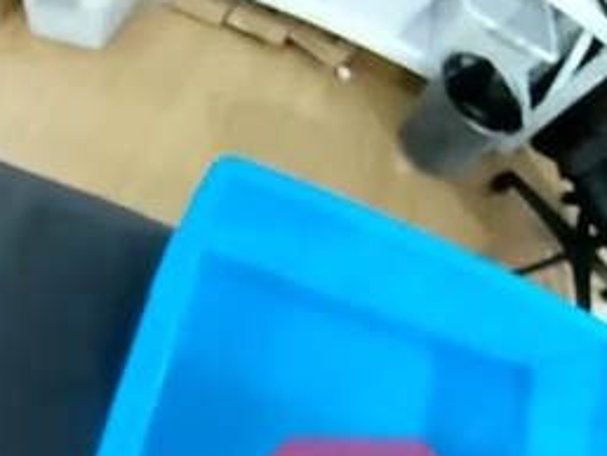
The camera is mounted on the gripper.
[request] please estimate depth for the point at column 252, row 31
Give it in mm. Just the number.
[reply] 1303
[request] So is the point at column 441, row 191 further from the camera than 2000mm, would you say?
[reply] no
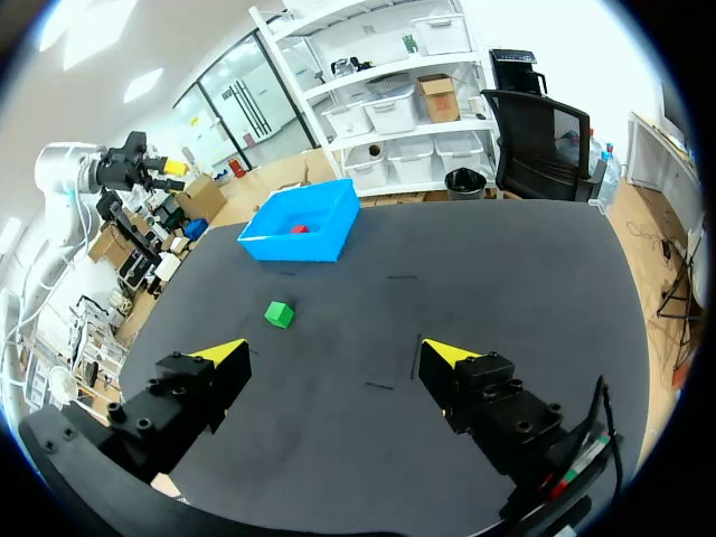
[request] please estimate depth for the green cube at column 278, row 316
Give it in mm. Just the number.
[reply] 344
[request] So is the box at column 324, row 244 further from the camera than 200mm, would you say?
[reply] yes
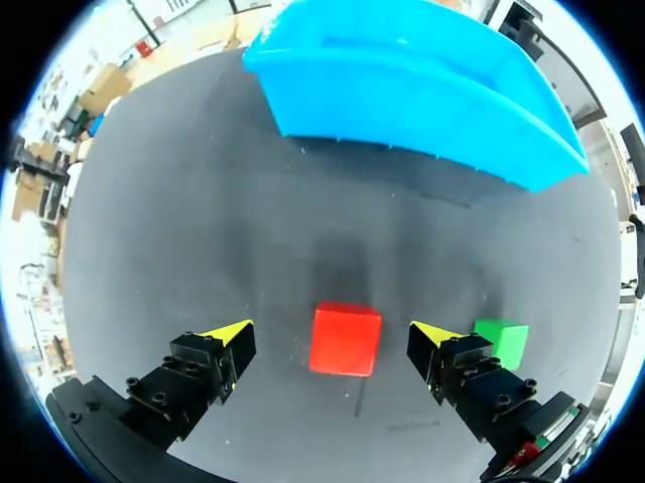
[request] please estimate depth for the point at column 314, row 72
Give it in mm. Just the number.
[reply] 71
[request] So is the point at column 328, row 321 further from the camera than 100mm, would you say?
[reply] no
